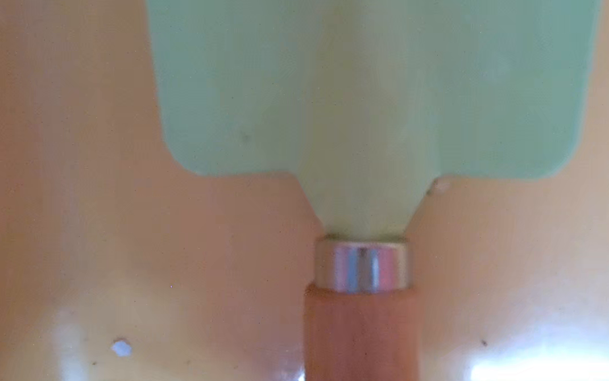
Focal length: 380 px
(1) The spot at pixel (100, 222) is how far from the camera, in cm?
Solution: 10.0 centimeters
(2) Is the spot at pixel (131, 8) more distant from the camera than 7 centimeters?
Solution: yes
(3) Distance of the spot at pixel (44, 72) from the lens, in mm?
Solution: 97 millimeters
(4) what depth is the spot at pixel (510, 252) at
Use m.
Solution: 0.080 meters
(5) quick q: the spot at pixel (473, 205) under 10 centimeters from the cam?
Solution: yes
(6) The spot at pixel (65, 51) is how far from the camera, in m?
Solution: 0.095 meters
